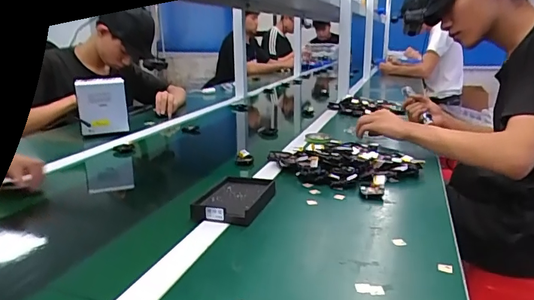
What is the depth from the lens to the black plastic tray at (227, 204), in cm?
66.4
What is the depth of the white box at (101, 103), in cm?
114.9
